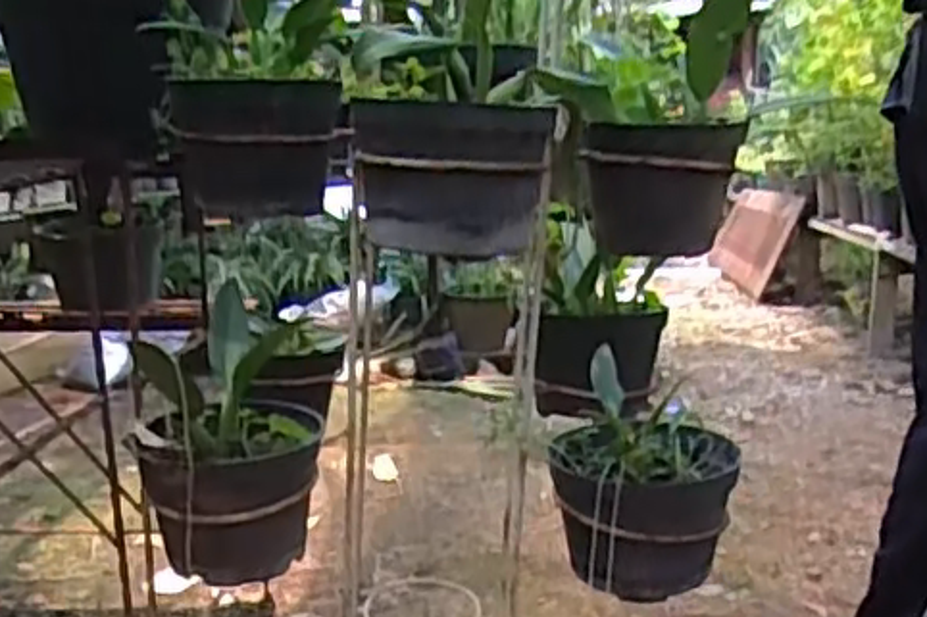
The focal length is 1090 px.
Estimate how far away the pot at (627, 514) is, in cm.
86.0
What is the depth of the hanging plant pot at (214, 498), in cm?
86.2
